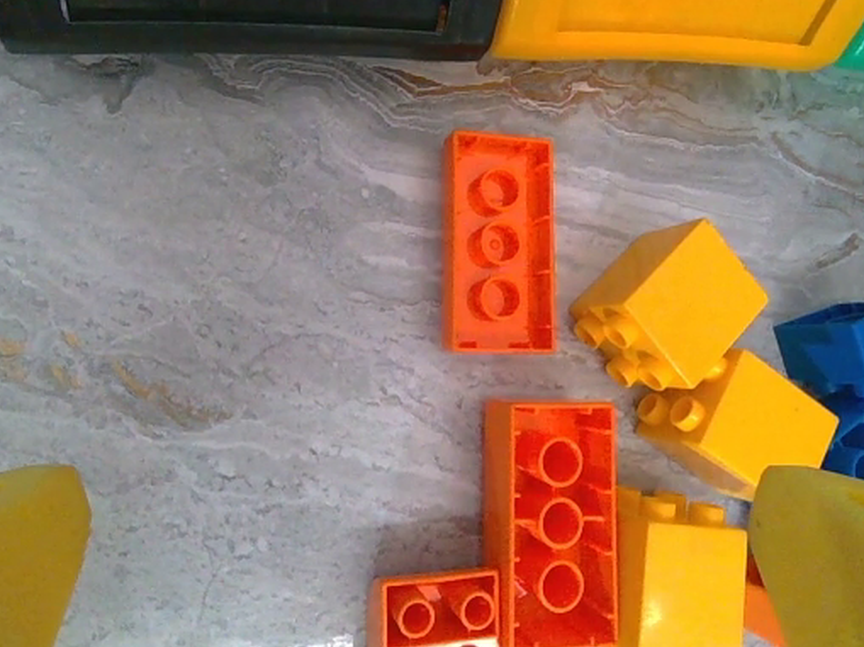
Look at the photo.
In this image, is the long orange brick at (499, 267) less than 6cm from the tips of the fingers?
=> Nope
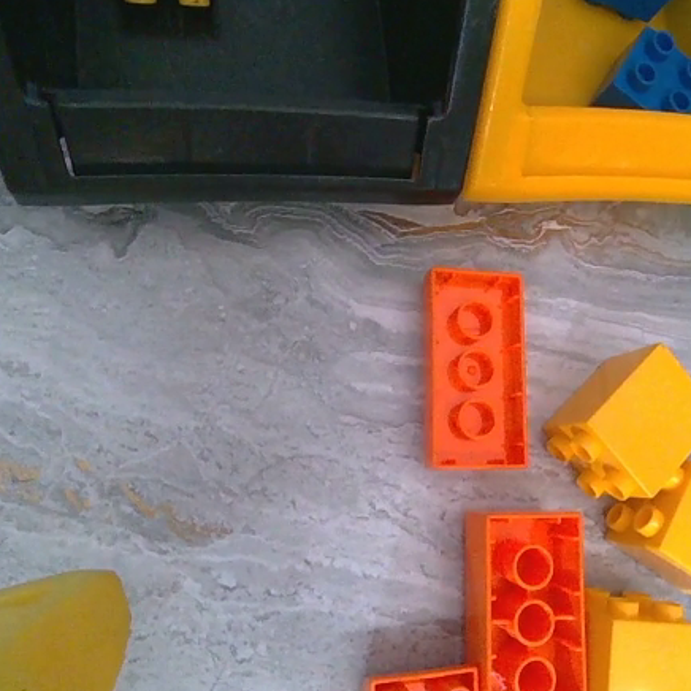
In this image, is the yellow bin at (626, 151) less than 30cm from the tips of the fingers?
=> Yep
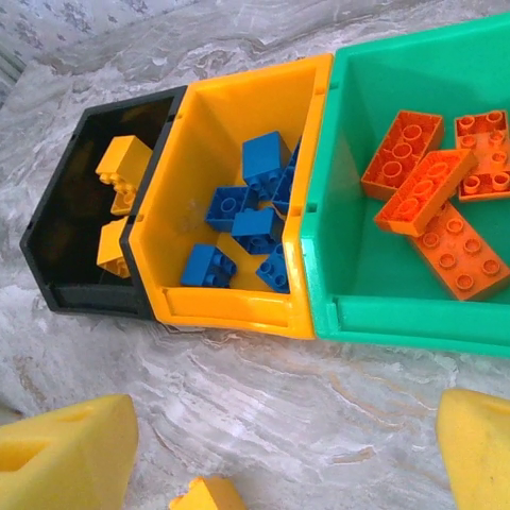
In this image, is the yellow bin at (228, 308) less than 10cm from the tips of the fingers?
=> Nope
